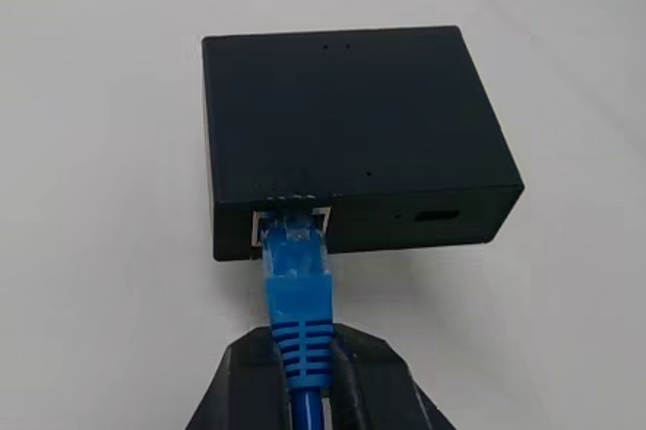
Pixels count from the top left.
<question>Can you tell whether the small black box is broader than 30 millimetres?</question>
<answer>Yes.</answer>
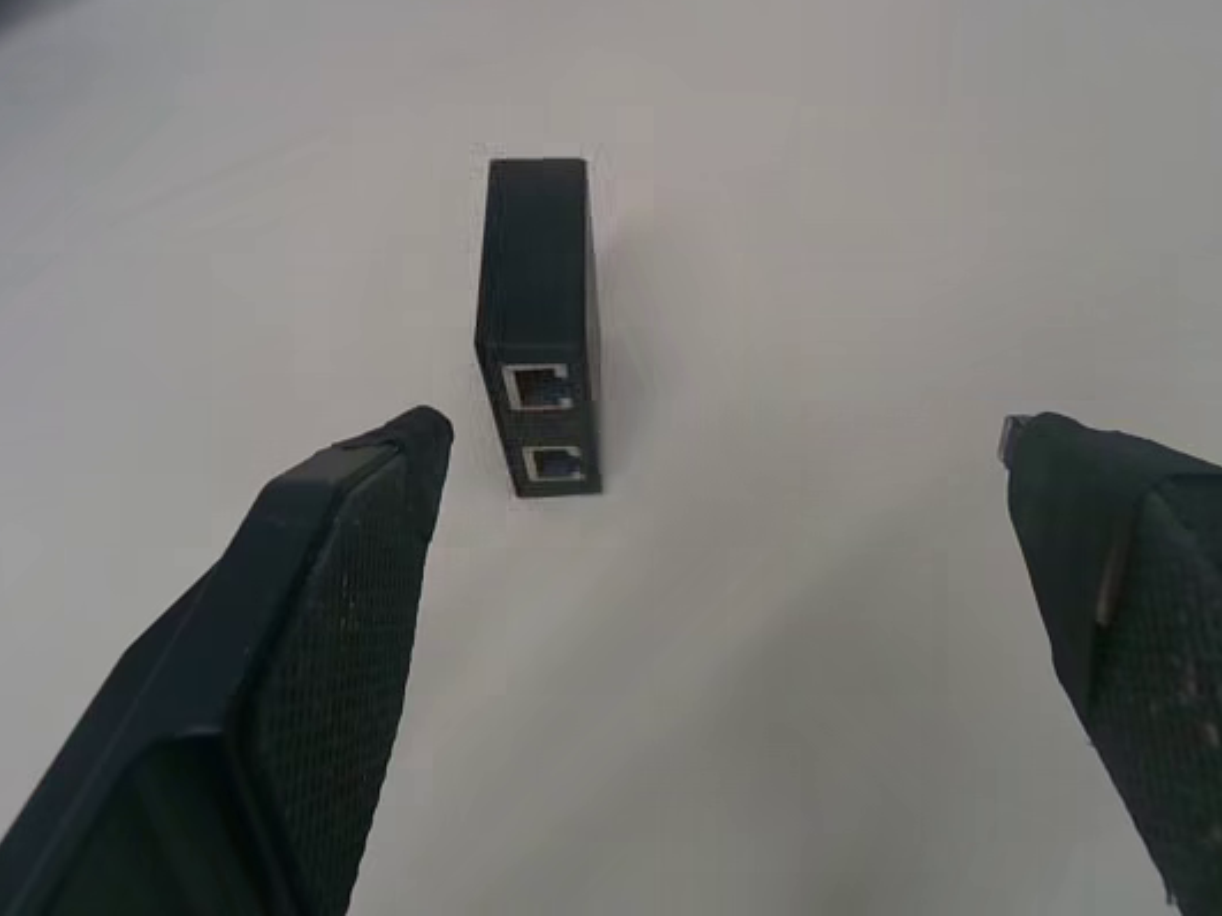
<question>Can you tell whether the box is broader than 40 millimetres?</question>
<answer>No.</answer>
